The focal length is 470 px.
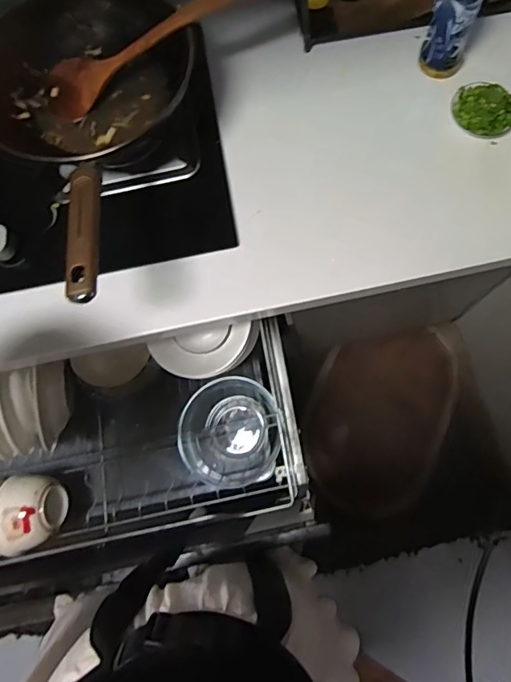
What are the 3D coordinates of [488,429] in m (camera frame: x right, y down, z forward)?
(0.649, 0.240, 1.308)

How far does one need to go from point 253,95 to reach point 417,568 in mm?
1199

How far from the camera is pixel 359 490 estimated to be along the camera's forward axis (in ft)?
4.359

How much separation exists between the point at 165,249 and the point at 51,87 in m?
0.292

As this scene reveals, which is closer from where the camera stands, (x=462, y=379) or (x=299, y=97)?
(x=299, y=97)

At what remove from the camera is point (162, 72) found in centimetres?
65.1

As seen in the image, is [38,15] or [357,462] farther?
[357,462]

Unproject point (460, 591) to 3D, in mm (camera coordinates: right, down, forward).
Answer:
(508, 603, 1232)

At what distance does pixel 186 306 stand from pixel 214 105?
331mm

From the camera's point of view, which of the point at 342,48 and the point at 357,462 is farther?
the point at 357,462

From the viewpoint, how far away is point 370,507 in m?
1.324

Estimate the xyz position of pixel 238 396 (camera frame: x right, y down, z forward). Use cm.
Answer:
(-2.9, 9.8, 92.7)

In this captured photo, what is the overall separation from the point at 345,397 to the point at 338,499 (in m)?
0.261

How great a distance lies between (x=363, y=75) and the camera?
2.354ft

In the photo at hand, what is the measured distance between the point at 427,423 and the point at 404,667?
21.76 inches

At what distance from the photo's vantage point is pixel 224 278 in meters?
0.693

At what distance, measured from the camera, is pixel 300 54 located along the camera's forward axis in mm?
723

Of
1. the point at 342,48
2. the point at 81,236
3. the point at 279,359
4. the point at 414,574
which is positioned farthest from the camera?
the point at 414,574

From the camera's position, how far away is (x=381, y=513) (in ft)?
4.334

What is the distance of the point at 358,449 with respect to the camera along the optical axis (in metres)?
1.340

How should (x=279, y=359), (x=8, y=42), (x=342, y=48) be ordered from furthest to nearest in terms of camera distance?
(x=279, y=359)
(x=342, y=48)
(x=8, y=42)

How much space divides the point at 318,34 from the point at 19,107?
0.484 metres
